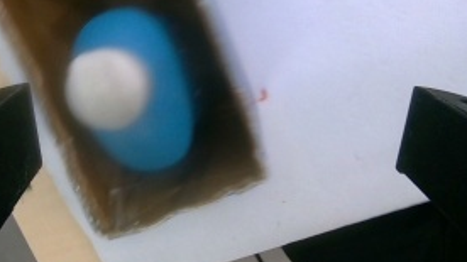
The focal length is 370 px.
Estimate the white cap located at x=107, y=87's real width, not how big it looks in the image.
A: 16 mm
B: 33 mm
B: 33 mm
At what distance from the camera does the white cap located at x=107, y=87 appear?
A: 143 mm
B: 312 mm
A: 143 mm
